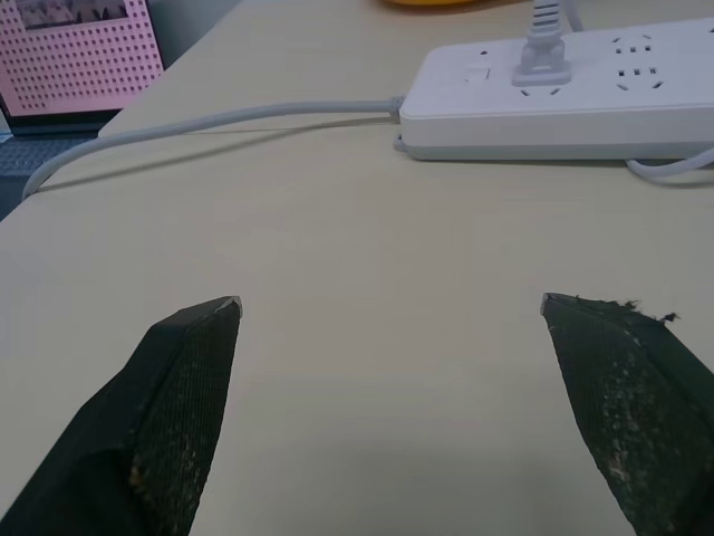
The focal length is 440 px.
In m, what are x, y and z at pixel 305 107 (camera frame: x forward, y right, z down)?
(0.283, -0.033, -0.104)

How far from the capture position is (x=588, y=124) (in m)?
0.197

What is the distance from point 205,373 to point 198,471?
1.7 centimetres

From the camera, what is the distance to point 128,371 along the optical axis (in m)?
0.066

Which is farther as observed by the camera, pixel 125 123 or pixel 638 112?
pixel 125 123

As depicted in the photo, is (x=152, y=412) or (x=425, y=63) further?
(x=425, y=63)

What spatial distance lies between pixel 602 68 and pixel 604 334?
0.639 feet

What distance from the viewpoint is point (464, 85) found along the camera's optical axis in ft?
0.763

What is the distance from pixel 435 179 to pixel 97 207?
201mm

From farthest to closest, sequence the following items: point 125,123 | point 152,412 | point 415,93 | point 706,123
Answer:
point 125,123
point 415,93
point 706,123
point 152,412

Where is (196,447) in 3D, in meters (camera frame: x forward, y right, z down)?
(0.076, -0.028, 0.031)

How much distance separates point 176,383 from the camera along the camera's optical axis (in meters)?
0.068

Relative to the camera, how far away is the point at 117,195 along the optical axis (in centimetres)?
26.8

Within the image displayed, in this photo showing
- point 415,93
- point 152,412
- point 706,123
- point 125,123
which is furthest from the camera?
point 125,123

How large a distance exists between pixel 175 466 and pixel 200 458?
0.41 inches

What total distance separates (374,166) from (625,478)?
7.73 inches

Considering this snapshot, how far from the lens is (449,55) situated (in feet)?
0.865

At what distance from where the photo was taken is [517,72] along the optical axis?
0.733ft

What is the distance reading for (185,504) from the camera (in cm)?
7.1

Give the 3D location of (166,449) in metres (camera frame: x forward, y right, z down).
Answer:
(0.064, -0.028, 0.027)

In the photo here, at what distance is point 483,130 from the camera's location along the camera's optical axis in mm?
215

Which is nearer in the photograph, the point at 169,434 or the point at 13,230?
the point at 169,434

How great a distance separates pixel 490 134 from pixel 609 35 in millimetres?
99
